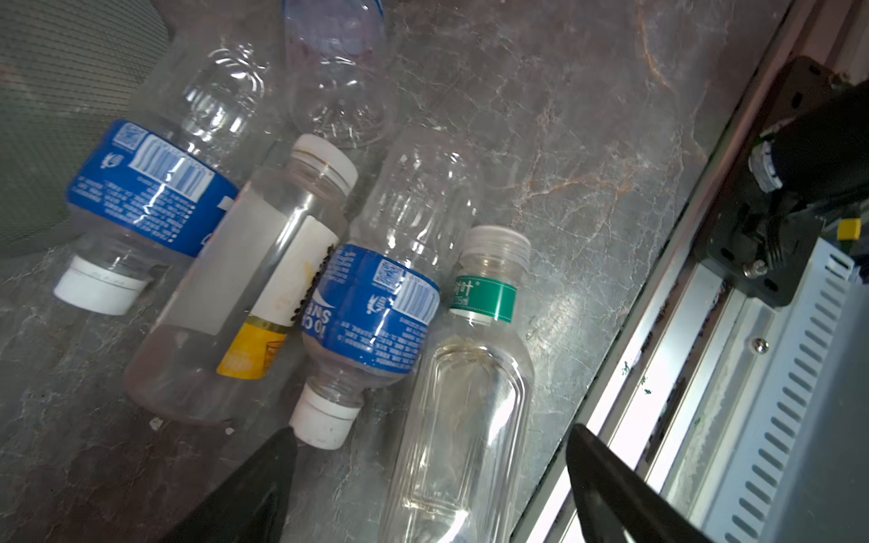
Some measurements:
To shift the view from the yellow-labelled bottle seen at [245, 291] toward the green-banded bottle seen at [470, 385], should the camera pan left or right?
right
I want to add a text label beside the yellow-labelled bottle seen at [245, 291] on its side away from the gripper. Should it go to the left or right of the yellow-labelled bottle seen at [245, 291]?
left
